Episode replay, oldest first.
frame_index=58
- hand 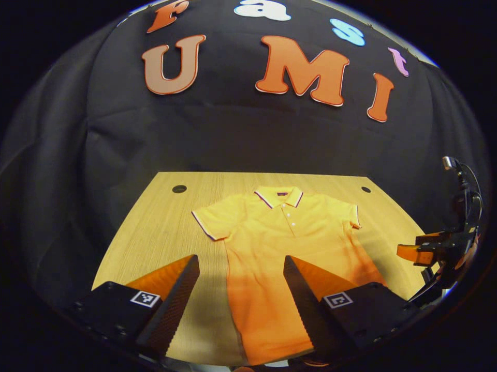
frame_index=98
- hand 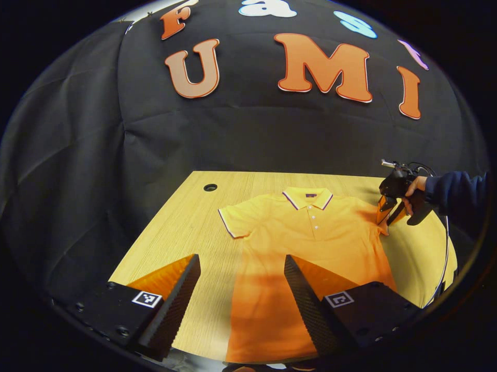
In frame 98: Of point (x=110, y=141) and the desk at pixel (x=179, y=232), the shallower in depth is the desk at pixel (x=179, y=232).
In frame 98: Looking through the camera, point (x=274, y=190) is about 24 inches away.
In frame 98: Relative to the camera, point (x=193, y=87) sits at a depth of 20 inches.
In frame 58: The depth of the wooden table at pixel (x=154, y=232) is 15 inches.
